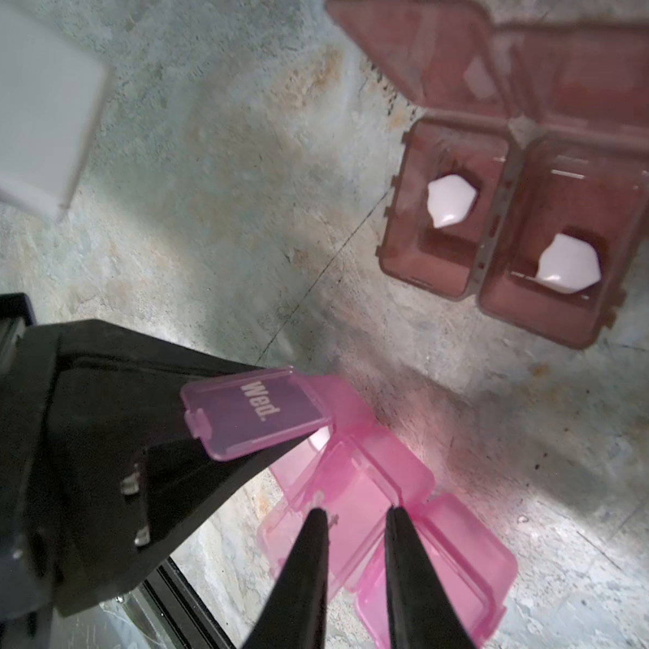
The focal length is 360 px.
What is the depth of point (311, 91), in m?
0.133
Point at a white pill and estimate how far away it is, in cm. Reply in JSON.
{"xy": [451, 198], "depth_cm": 10.5}
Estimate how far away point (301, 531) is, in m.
0.084
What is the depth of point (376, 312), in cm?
13.1
